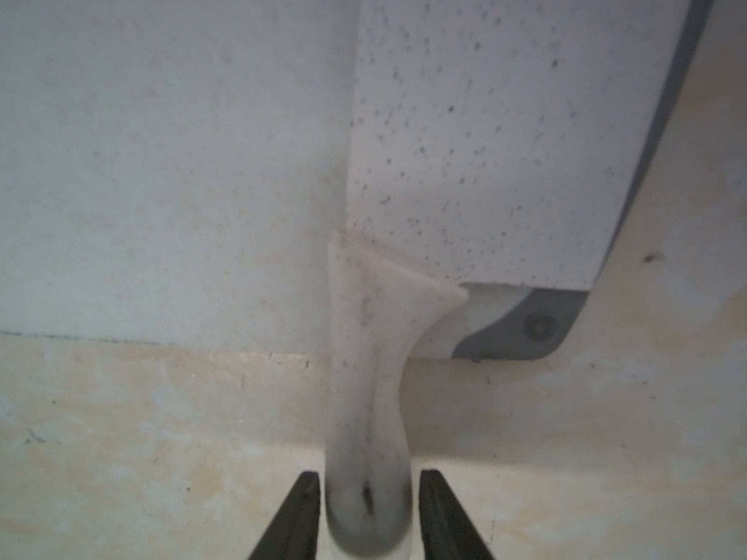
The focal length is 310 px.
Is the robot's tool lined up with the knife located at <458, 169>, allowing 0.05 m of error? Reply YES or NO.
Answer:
NO
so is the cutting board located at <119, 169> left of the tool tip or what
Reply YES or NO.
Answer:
YES
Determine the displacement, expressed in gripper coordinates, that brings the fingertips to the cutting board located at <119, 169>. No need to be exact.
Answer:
Move 6 cm to the left, 8 cm up and 2 cm forward.
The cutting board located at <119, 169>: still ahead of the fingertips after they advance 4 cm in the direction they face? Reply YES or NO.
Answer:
NO
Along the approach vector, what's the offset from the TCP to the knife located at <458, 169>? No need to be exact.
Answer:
The knife located at <458, 169>: 1 cm.
